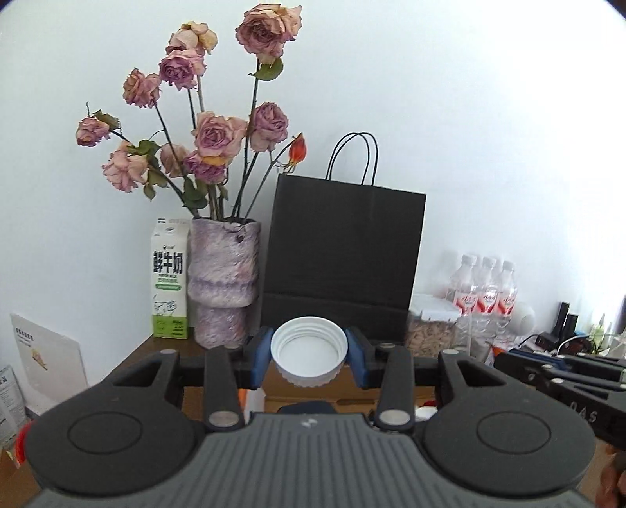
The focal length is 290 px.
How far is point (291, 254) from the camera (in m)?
0.48
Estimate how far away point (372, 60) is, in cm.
51.8
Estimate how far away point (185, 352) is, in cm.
48.5
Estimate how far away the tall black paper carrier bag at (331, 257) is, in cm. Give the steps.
True span ≈ 24.9 cm
Opposite edges: (268, 250), (415, 268)
Span in pixels = sqrt((415 - 268)^2 + (268 - 250)^2) = 148 px
Depth = focal length * true span / span in pixels = 290 * 24.9 / 148 = 48.8 cm
